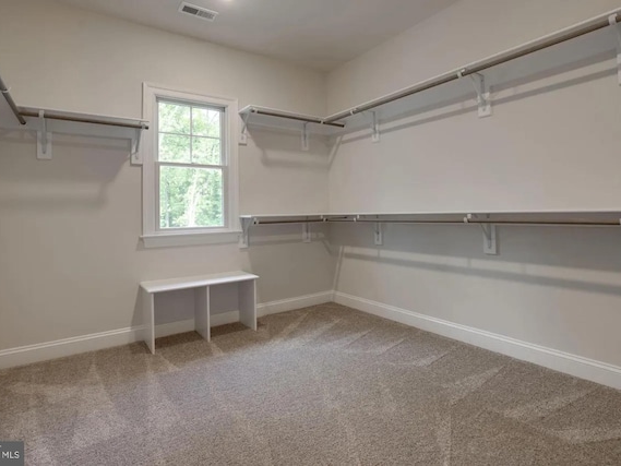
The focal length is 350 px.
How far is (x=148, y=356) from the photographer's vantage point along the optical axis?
2.79 meters

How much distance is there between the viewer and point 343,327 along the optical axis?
344 centimetres

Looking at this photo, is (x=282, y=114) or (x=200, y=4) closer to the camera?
(x=200, y=4)

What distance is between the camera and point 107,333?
2.96 meters

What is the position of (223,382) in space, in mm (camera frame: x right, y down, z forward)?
(-591, 1009, 2351)

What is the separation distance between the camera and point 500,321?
2.81 m

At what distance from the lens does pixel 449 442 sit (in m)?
1.72

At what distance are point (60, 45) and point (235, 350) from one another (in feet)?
9.33

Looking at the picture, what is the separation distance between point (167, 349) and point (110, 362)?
1.41 ft

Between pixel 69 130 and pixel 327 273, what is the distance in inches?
118

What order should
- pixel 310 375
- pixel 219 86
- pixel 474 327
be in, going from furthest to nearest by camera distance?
pixel 219 86 > pixel 474 327 > pixel 310 375

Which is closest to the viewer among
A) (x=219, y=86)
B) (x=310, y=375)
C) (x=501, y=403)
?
(x=501, y=403)

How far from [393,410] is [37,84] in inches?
135

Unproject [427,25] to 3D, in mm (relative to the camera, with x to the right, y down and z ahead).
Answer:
(1050, -1871, 3215)

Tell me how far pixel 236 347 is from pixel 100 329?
1.17 m

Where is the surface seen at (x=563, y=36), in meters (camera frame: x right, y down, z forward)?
(1.48, -1.15, 2.11)

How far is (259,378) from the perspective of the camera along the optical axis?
2.42m

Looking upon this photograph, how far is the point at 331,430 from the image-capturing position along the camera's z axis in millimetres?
1816

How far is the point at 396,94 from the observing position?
9.95 ft

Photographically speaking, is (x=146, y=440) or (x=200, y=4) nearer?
(x=146, y=440)

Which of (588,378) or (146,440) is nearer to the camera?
(146,440)

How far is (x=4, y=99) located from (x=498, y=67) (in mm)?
3411

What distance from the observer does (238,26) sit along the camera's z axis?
3214 millimetres
